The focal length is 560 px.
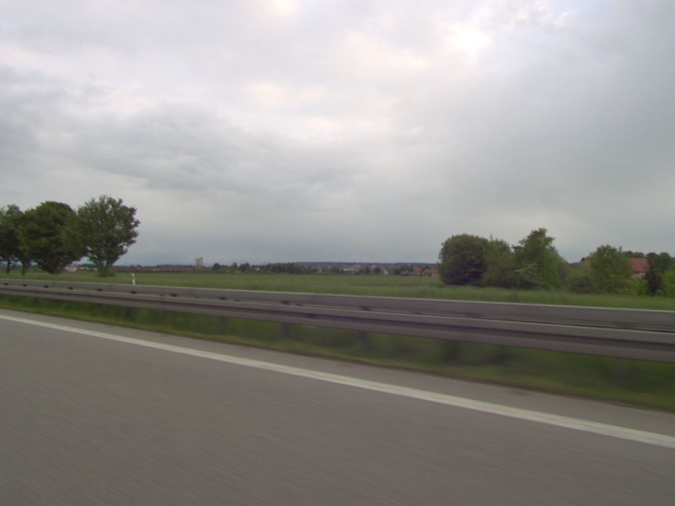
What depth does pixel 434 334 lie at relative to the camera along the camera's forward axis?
299 inches

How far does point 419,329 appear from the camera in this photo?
7835 mm

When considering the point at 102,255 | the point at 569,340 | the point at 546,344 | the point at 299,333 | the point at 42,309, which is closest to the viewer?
the point at 546,344

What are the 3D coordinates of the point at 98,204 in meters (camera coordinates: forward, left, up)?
(65.54, 27.39, 5.39)

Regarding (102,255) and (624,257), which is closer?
(102,255)

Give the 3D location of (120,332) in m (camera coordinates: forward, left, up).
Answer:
(12.22, 4.63, -1.65)

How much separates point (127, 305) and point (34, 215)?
2798 inches

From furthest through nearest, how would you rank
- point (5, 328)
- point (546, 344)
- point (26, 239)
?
1. point (26, 239)
2. point (5, 328)
3. point (546, 344)

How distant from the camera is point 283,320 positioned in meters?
9.96

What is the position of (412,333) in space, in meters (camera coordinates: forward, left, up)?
(7.93, -1.08, -1.12)

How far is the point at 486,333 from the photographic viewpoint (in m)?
7.15

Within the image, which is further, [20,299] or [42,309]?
[20,299]

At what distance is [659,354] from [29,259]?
90.0 metres

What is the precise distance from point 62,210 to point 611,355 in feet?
272

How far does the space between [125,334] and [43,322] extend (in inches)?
156

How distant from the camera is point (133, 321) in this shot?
1410cm

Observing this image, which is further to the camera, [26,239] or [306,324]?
[26,239]

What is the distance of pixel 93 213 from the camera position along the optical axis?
65.9 meters

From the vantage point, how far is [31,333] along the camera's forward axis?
12289mm

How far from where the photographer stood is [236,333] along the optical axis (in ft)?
37.8

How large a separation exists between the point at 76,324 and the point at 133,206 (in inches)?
2275

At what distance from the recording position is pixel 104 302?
14.9 metres

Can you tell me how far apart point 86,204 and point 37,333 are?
59035mm
